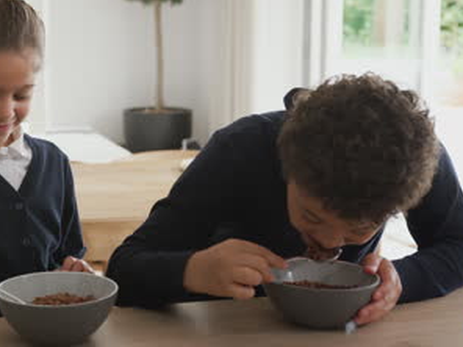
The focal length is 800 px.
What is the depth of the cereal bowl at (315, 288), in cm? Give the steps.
Endpoints: (264, 288), (371, 297)
Physical span ≈ 14.4 cm
Span in pixels = √((371 - 264)² + (297 - 288)²) = 107 px
Distance from the camera = focal length · physical span / span in pixels = 800 · 14.4 / 107 = 107.7 cm
